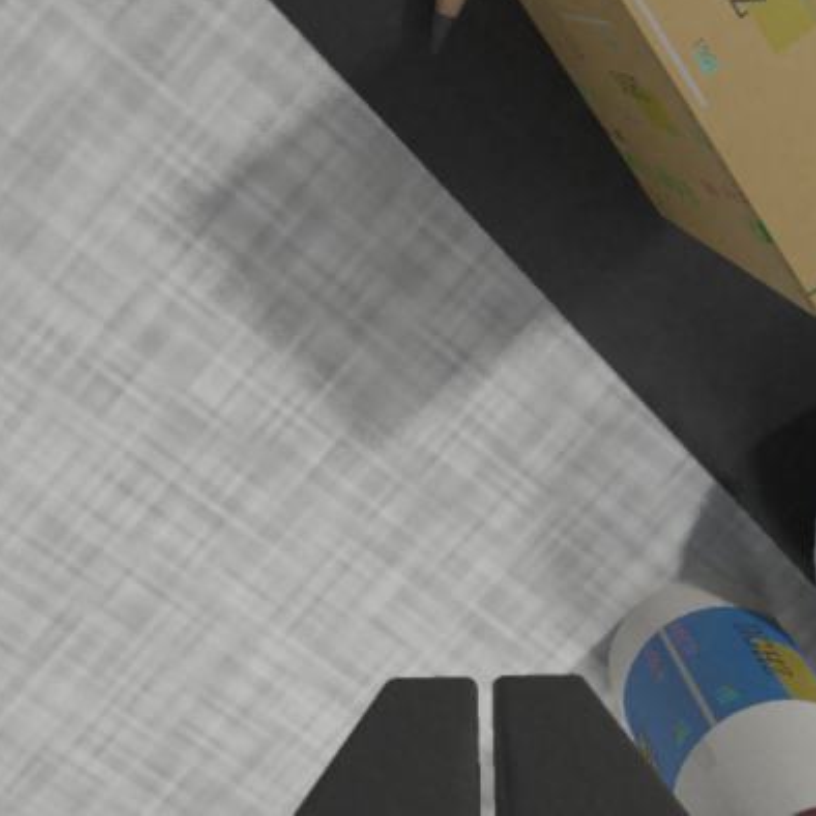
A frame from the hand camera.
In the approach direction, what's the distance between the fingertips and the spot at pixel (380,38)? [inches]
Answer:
7.8
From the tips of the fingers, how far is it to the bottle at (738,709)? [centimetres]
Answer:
18.4
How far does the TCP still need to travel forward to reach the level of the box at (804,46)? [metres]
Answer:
0.117
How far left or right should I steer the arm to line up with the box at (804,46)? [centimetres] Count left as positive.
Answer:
-4.9
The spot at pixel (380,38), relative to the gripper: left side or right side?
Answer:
left
